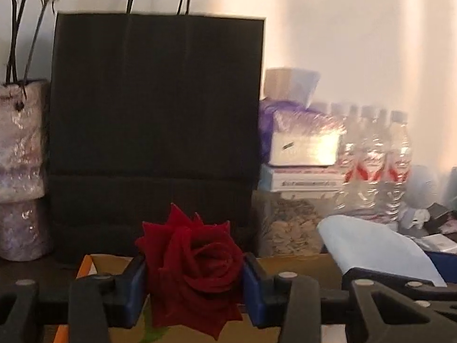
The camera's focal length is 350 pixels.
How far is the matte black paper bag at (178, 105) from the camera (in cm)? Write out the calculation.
Real span ≈ 24.8 cm
Opposite edges: (50, 101), (258, 108)
Apparent span = √((258 - 50)² + (108 - 101)²) = 208 px
Depth = focal length · real span / apparent span = 350 · 24.8 / 208 = 41.7 cm
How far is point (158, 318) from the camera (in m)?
0.128
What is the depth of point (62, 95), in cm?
38.9
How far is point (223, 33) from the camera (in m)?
0.385
